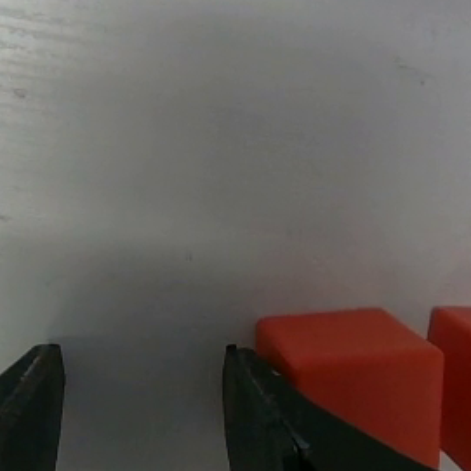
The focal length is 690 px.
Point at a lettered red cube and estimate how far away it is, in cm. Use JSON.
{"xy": [357, 364], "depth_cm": 12.9}
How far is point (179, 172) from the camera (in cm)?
14.3
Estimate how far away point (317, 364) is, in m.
0.128
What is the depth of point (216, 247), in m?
0.148
